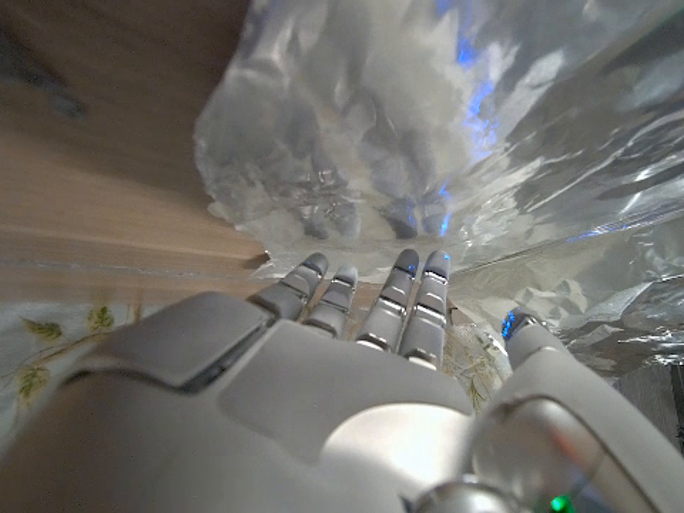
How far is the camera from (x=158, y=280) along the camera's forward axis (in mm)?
316

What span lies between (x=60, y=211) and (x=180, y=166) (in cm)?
7.6

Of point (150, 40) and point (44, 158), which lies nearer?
point (150, 40)

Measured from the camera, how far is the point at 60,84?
8.0 centimetres

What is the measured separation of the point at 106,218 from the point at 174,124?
0.309 ft

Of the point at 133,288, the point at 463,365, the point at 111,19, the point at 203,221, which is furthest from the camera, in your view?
the point at 463,365

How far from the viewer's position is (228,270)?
0.911 ft

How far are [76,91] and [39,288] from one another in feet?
1.15

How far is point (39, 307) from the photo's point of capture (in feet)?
1.43

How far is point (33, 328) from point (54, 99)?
0.46 metres

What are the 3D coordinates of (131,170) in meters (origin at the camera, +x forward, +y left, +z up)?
(0.117, 0.067, 0.026)

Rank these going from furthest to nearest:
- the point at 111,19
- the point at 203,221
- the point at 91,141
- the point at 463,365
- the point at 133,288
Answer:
1. the point at 463,365
2. the point at 133,288
3. the point at 203,221
4. the point at 91,141
5. the point at 111,19

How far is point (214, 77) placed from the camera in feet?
0.24

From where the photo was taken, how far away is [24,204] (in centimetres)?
14.5

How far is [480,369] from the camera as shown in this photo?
0.87 metres

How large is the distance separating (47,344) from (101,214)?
38.2cm

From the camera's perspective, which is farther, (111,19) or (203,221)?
(203,221)

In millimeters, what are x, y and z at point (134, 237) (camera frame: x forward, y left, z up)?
(189, 108, 9)

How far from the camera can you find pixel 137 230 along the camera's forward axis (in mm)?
177

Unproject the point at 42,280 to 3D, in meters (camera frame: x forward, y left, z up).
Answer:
(0.303, 0.241, -0.019)

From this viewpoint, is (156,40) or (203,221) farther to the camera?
(203,221)

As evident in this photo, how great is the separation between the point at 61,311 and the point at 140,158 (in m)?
0.44

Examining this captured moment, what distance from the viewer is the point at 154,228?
0.17 meters
